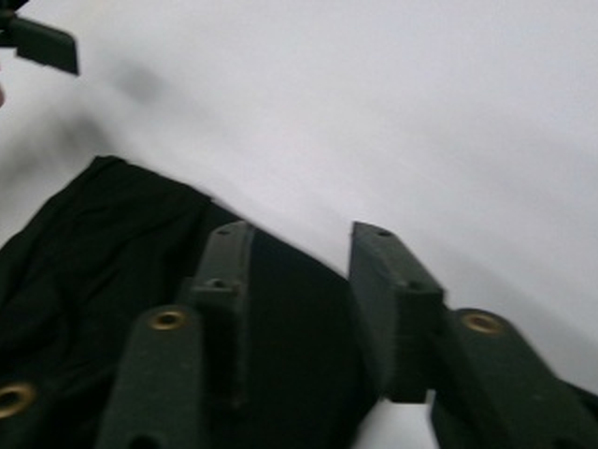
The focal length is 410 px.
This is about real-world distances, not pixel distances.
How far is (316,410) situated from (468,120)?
0.15 meters

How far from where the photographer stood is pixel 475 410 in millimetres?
56

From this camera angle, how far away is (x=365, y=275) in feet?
0.28

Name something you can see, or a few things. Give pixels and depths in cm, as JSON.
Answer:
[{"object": "cloth", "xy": [96, 300], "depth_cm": 20.8}]

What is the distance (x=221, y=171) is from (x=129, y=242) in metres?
0.07

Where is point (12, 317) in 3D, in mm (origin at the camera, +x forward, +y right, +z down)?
(203, -154, 50)

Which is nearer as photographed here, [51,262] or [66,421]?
[66,421]

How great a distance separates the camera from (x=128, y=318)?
19.6 centimetres

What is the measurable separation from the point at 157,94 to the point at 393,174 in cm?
18.6

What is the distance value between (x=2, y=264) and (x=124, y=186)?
0.09 metres

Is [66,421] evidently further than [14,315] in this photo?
No

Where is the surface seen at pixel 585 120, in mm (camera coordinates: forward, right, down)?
(181, 119, -43)

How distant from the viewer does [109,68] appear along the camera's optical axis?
0.33 m

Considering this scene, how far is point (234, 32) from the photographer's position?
0.965 feet

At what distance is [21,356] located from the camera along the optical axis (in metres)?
0.20

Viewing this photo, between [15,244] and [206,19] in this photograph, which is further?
[206,19]

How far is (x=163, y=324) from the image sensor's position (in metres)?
0.07

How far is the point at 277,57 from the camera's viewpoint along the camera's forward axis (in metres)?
0.26
